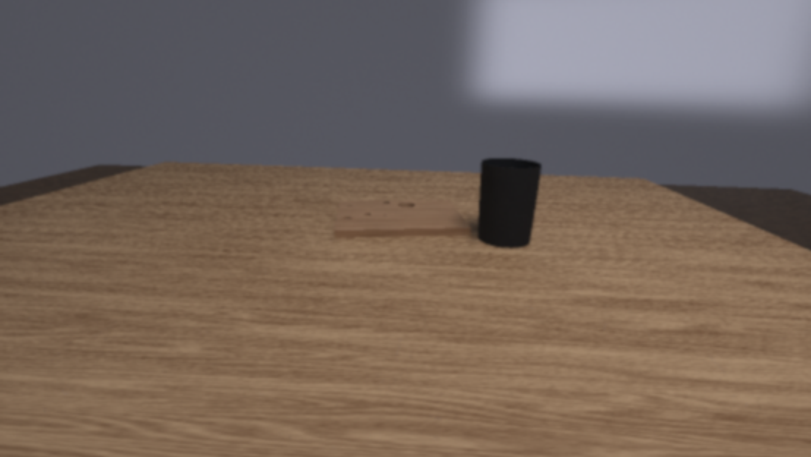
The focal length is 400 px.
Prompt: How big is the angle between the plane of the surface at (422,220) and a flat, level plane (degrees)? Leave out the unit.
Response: 0

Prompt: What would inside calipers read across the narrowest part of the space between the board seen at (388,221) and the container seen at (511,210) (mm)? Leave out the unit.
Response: 10

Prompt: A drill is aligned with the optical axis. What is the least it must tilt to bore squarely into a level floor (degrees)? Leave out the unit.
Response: 70

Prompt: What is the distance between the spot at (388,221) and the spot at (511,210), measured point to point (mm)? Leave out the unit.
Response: 183

